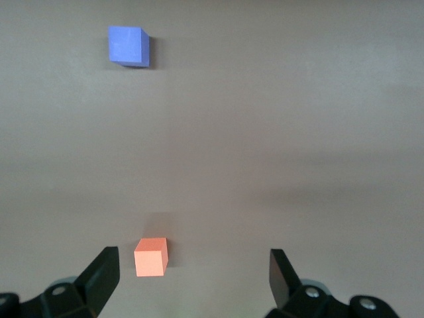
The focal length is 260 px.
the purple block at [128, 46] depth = 46.6 centimetres
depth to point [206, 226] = 60.9 centimetres
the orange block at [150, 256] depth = 56.2 centimetres
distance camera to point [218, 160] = 57.3 centimetres
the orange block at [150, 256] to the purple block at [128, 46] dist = 43.1 centimetres
